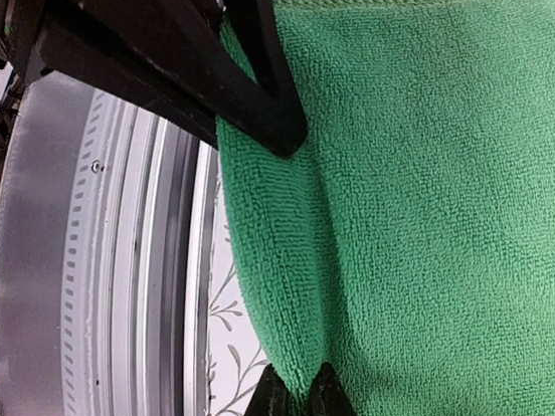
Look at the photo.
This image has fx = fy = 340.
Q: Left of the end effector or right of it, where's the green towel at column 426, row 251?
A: It's right for the green towel at column 426, row 251.
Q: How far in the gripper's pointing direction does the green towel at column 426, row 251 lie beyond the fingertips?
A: The green towel at column 426, row 251: 1.4 cm.
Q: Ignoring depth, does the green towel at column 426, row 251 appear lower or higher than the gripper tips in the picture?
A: In the picture, the green towel at column 426, row 251 appears higher than the gripper tips.
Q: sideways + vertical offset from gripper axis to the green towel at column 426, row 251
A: Go 3.6 cm to the right and 3.5 cm up.
